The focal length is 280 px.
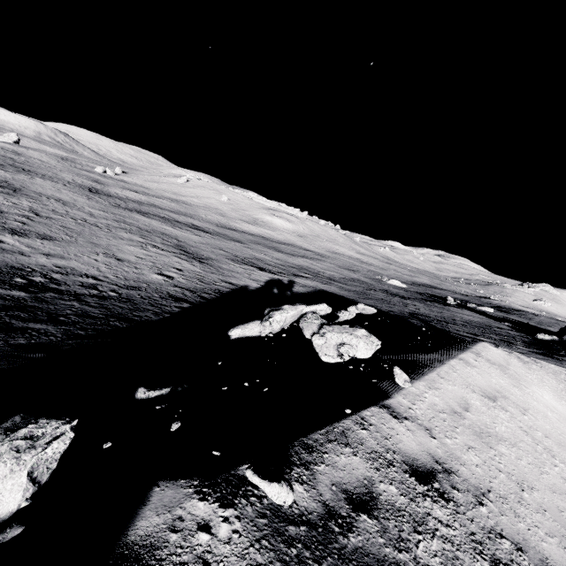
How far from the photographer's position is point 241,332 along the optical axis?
8031 mm

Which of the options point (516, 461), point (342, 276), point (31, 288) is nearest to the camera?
point (516, 461)

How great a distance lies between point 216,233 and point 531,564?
56.9 metres

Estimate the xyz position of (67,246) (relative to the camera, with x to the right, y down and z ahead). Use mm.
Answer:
(-18096, -3084, 23781)

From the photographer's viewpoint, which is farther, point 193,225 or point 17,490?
point 193,225

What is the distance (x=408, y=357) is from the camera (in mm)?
7641

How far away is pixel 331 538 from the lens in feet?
8.44

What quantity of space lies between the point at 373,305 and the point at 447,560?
31.4 metres

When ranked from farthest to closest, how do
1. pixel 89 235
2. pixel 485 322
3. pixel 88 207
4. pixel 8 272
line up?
1. pixel 88 207
2. pixel 485 322
3. pixel 89 235
4. pixel 8 272

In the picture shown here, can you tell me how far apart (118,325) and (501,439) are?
13.8m

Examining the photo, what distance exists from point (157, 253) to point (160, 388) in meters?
28.9

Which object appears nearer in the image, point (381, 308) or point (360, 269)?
point (381, 308)

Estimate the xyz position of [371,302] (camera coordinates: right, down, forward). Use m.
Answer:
(11.07, 2.37, 35.25)

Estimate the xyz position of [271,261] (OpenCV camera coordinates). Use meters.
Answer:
(-1.96, -3.56, 46.47)

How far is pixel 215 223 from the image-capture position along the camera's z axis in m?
73.0

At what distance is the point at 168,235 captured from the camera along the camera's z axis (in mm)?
40531

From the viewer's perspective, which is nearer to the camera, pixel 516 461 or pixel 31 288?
pixel 516 461

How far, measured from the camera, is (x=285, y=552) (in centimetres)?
225

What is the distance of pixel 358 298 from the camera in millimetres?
35812

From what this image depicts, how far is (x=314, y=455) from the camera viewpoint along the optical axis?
3.27 m

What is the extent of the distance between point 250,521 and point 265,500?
261 millimetres

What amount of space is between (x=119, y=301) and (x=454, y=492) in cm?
1713

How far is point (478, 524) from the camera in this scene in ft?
11.5
